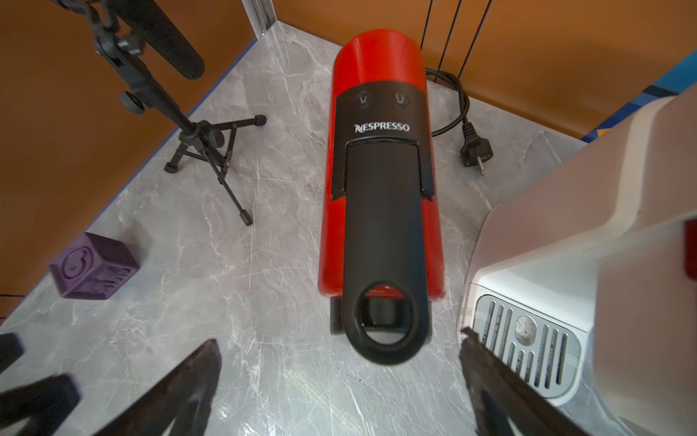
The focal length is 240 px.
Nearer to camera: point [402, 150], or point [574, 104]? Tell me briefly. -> Point [402, 150] is in front.
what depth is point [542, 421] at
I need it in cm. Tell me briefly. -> Estimated at 6.1 centimetres.
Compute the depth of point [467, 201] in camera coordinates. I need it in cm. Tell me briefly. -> Estimated at 34.3 centimetres.
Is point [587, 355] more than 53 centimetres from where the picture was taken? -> no
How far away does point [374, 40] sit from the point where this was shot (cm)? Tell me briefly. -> The camera is 18.6 centimetres from point [374, 40].
